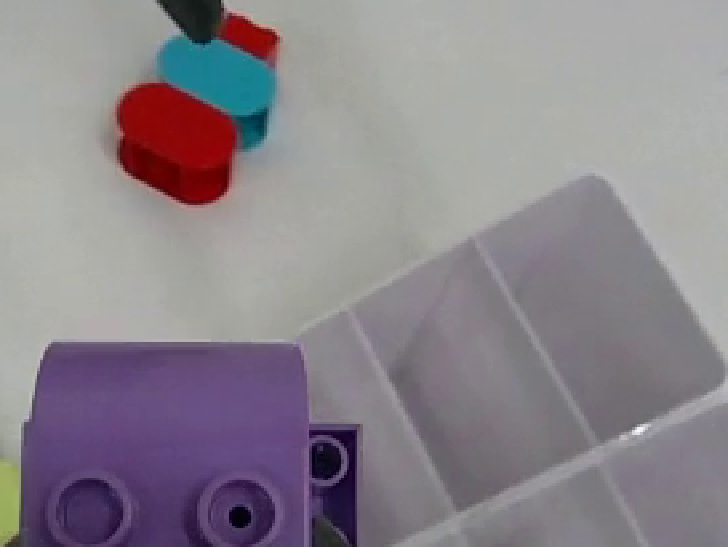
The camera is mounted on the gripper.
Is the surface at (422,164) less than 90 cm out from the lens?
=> Yes
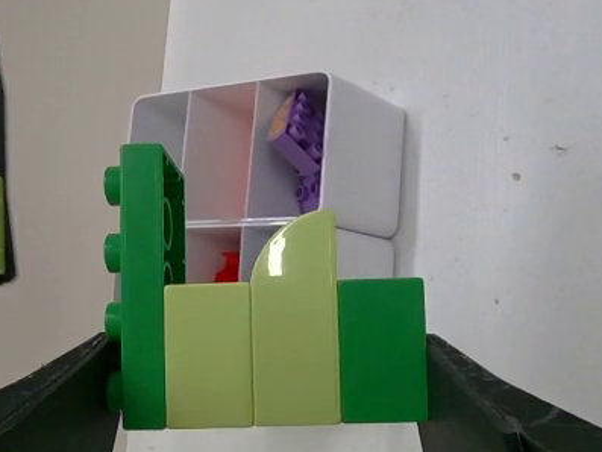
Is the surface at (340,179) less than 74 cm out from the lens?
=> Yes
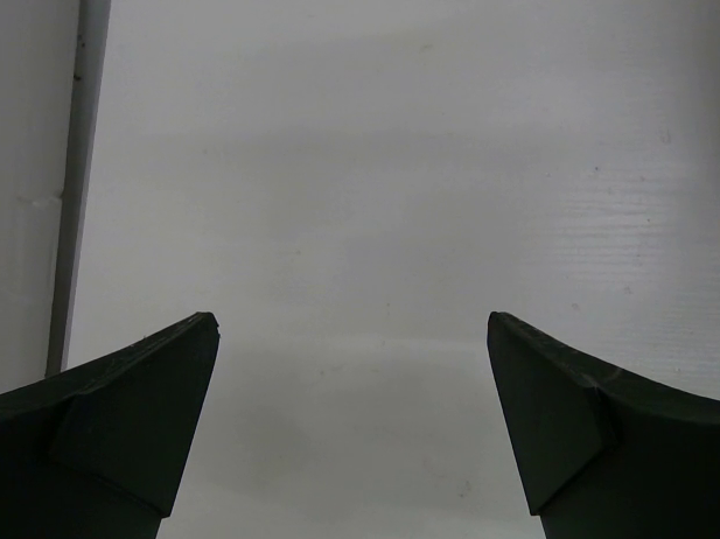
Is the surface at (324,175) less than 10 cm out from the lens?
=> No
